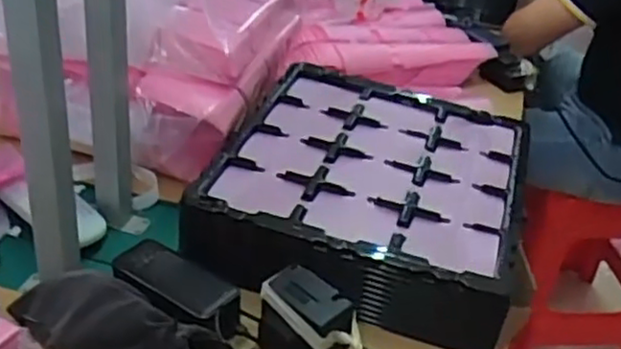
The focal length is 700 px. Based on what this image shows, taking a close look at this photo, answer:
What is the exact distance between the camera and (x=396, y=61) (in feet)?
3.71

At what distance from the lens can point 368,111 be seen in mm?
904

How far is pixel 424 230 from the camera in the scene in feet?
2.35

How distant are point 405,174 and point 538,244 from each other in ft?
2.41

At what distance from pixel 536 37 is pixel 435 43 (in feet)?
0.66

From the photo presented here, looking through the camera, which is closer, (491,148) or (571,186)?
(491,148)

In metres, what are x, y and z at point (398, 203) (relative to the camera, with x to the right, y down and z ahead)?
(0.094, 0.031, 0.752)

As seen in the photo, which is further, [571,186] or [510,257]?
[571,186]

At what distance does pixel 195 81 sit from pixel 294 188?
7.15 inches

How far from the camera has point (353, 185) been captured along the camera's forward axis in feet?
2.53

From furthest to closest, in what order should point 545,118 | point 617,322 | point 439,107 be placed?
point 617,322 → point 545,118 → point 439,107

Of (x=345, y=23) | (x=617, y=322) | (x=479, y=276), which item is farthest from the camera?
(x=617, y=322)

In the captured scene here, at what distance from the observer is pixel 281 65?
1044mm

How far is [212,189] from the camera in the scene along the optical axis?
28.61 inches

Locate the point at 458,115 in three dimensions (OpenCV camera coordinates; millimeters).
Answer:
(195, -78, 927)

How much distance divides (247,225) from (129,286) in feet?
0.41

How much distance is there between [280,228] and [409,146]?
0.23m

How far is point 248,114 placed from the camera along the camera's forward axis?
0.90m

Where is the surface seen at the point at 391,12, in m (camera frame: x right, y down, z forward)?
(0.146, -0.290, 1.270)

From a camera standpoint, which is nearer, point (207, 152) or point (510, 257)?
point (510, 257)

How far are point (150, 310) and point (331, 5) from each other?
2.466 feet

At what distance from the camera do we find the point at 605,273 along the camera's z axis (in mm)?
1856

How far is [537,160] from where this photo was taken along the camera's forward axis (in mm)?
1273
